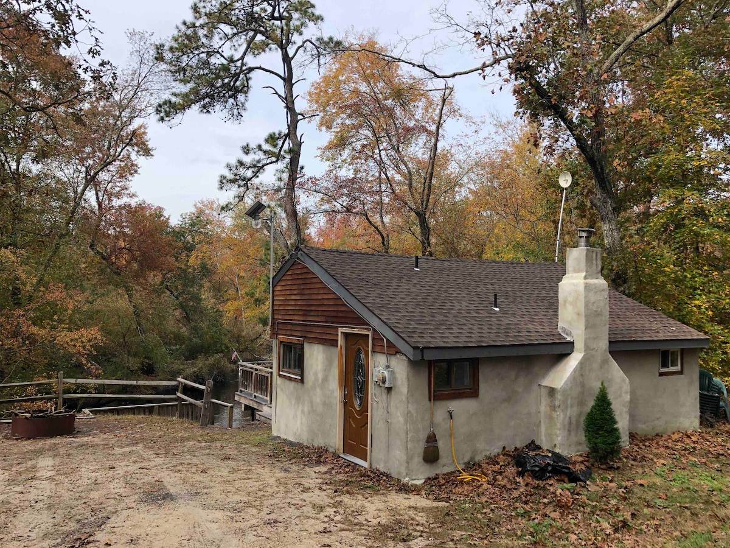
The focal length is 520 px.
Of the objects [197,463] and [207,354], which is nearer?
[197,463]

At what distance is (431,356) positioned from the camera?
7691 millimetres

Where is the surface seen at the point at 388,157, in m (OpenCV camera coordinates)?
(1.12, -5.56, 25.03)

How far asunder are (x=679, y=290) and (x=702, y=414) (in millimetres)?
3726

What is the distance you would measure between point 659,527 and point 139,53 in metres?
26.9

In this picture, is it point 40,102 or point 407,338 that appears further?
point 40,102

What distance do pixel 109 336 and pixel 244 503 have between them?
20375 mm

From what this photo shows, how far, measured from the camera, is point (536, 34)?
45.0ft

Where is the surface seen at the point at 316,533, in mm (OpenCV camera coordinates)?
(-544, 2873, 5820)

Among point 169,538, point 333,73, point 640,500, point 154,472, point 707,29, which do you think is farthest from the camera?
point 333,73

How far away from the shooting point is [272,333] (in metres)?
12.6

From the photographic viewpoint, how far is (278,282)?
12.7 metres

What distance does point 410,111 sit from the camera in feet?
82.2

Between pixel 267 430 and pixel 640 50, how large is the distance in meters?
18.3

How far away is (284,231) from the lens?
124 feet

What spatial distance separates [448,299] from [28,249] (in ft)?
60.2

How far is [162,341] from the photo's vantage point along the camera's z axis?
28234 mm

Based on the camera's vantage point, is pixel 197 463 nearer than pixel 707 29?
Yes

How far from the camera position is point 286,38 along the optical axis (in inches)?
883

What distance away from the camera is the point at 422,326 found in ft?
27.6

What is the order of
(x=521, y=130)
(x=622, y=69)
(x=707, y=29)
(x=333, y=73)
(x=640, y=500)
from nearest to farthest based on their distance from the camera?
(x=640, y=500) < (x=707, y=29) < (x=622, y=69) < (x=333, y=73) < (x=521, y=130)

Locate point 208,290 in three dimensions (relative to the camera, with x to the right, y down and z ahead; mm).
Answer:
(-11690, 1208, 39281)

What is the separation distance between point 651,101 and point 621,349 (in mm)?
9922
